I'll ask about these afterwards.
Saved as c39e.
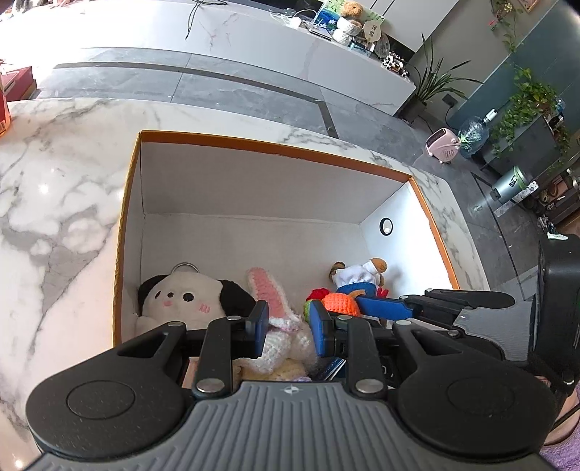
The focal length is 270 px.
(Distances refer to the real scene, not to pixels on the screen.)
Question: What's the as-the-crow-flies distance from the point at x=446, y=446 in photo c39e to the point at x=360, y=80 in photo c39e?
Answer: 182.3 cm

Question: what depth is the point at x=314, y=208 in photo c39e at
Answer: 31.9 cm

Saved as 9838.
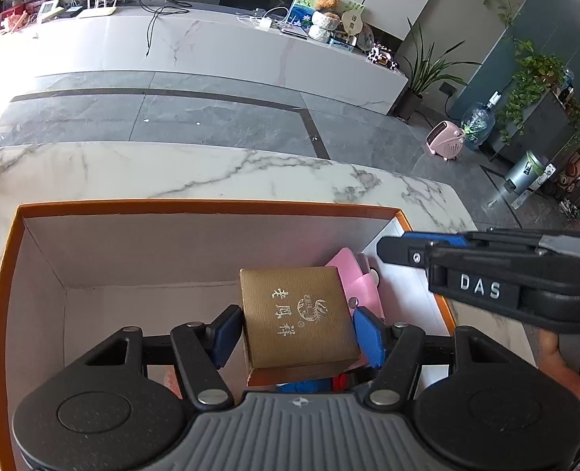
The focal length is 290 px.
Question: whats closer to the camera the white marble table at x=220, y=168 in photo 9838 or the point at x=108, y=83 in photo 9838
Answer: the white marble table at x=220, y=168 in photo 9838

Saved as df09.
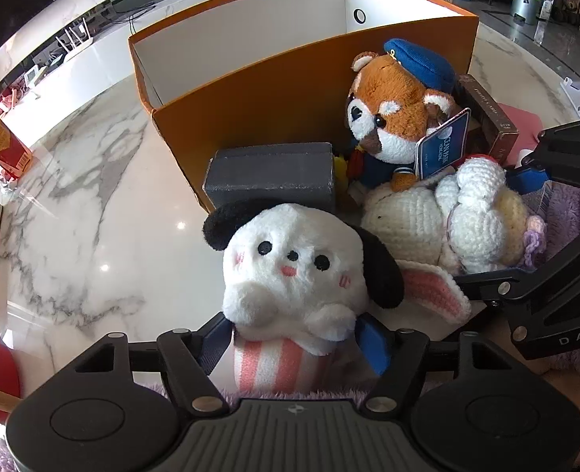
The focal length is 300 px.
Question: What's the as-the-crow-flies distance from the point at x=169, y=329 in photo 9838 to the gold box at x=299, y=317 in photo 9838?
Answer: 14.4 cm

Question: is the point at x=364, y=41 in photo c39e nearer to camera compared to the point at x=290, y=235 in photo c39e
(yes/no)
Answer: no

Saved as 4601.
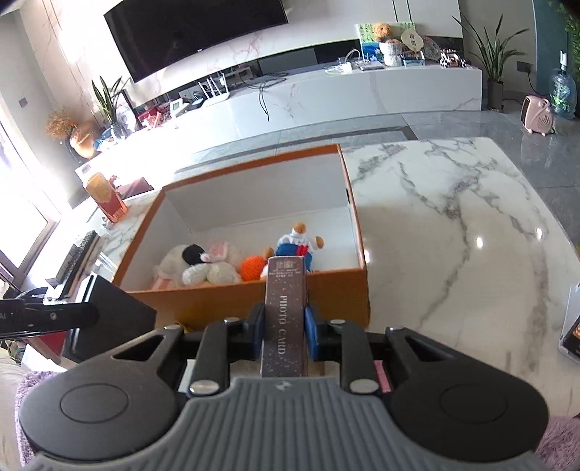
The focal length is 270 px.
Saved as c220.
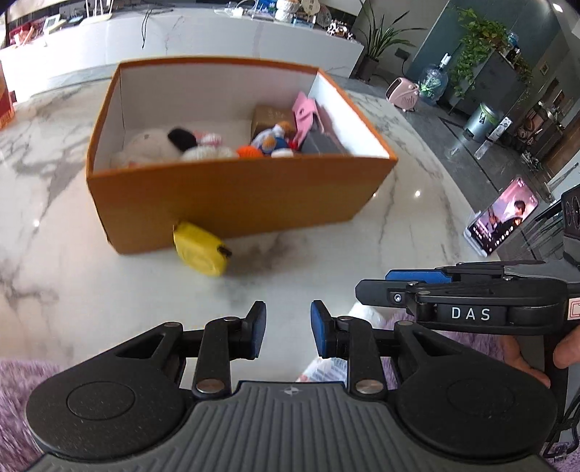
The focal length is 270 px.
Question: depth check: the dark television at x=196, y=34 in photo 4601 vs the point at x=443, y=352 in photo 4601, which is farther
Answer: the dark television at x=196, y=34 in photo 4601

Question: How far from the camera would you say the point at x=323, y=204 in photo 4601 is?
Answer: 43.3 cm

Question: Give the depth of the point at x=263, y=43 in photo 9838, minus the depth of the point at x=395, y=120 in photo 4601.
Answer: -21.2 cm

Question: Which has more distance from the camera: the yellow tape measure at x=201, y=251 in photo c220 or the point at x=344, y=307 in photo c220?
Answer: the point at x=344, y=307 in photo c220

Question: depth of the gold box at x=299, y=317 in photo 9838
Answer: 14.1 cm

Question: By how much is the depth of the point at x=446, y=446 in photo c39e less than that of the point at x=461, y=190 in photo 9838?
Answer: 152.2 cm

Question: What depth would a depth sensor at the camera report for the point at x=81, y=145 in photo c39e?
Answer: 26.2 cm

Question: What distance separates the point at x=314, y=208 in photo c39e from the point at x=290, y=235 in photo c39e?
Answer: 4.3 cm

